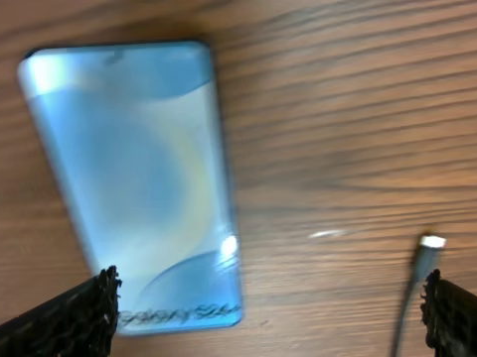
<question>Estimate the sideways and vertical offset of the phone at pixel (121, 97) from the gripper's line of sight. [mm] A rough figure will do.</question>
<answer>Left 62 millimetres, then up 44 millimetres.</answer>
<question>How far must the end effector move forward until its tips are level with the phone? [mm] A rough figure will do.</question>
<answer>64 millimetres.</answer>
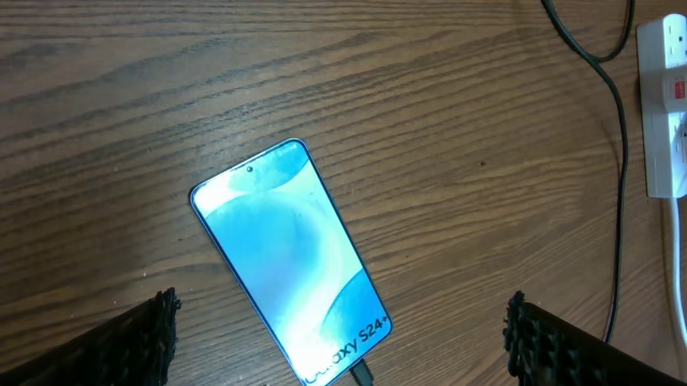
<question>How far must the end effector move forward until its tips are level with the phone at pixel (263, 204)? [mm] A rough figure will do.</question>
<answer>115 millimetres.</answer>
